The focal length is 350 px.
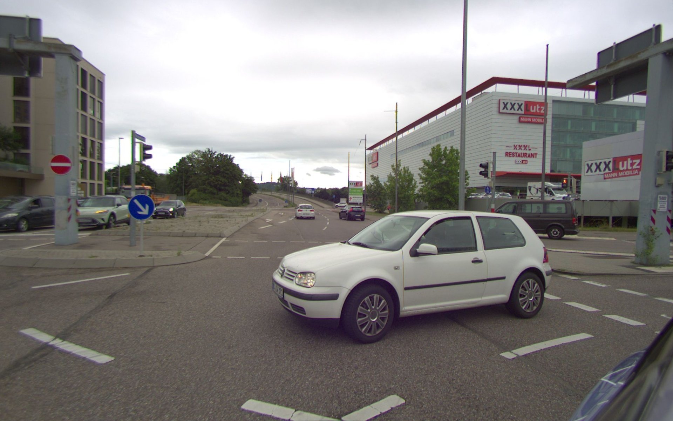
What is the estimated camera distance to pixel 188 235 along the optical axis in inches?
560

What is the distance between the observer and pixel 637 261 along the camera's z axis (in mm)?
9939

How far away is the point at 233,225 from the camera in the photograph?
19.4 metres

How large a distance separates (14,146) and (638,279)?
6247cm

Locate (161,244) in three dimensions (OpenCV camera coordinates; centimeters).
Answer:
(-554, 119, 1130)

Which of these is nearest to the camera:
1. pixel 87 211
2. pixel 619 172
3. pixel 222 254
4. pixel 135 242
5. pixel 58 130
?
pixel 222 254

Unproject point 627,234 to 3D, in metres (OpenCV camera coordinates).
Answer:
(15.95, 1.46, 18.81)

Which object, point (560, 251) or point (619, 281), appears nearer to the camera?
point (619, 281)

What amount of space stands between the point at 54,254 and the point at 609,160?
99.1ft

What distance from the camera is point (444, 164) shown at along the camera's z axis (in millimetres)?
36062

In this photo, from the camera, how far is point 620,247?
13.1 metres

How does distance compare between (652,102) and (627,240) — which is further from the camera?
(627,240)

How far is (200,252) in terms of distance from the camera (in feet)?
32.1

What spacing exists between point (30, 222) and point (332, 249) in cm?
1785

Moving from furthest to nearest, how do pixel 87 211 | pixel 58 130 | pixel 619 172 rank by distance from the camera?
pixel 58 130 → pixel 619 172 → pixel 87 211

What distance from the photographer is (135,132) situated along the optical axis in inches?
432

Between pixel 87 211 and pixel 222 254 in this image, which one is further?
pixel 87 211

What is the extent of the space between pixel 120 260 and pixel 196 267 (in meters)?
1.65

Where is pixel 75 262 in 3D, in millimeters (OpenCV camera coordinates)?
(-5500, 1152, 7467)

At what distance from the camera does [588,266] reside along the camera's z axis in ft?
29.5

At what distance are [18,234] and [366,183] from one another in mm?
50888

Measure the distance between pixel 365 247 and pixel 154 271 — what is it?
5.17 metres

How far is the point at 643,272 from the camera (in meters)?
8.40
